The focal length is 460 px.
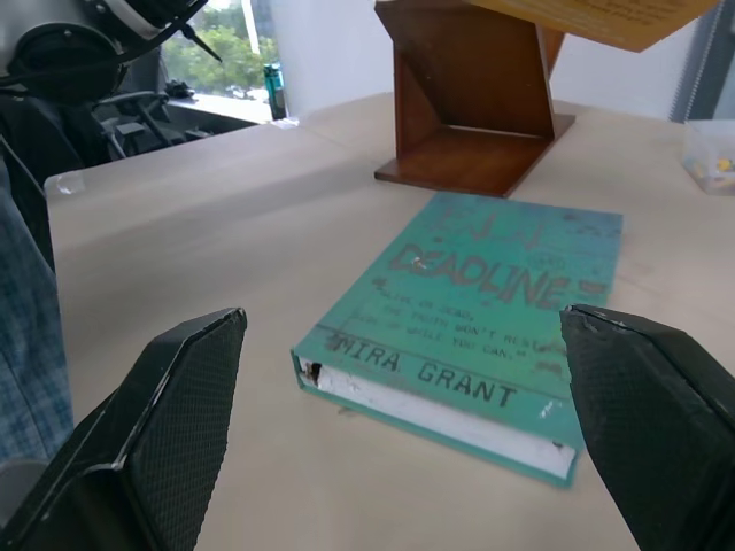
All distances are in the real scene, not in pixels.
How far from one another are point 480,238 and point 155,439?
0.32 m

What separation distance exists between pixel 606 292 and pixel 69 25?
15.16 inches

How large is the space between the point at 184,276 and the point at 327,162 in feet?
0.91

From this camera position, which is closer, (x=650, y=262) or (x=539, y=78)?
(x=650, y=262)

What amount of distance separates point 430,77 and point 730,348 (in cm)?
41.4

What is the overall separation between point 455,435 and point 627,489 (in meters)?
0.17

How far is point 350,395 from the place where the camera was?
0.875ft

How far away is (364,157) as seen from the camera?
605mm

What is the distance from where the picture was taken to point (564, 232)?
0.34 m

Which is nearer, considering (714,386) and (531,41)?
(714,386)

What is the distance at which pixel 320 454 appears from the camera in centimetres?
24.7

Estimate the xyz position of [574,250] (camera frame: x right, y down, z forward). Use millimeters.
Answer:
(153, -17, 322)

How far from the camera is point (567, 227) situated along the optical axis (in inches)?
13.76

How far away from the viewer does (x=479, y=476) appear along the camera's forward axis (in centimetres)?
22.8

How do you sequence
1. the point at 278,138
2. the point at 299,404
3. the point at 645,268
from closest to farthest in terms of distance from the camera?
the point at 299,404 < the point at 645,268 < the point at 278,138

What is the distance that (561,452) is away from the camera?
8.13 inches

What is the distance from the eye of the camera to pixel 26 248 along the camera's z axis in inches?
27.62

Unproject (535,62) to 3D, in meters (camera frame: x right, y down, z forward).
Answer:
(0.174, -0.211, 0.446)

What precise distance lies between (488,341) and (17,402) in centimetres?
78.7

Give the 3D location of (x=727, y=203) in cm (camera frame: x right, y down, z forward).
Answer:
(35.0, -6.8, 42.6)

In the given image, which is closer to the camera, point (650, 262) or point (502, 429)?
point (502, 429)

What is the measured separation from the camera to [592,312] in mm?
88

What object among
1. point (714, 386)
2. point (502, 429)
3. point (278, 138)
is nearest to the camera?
point (714, 386)
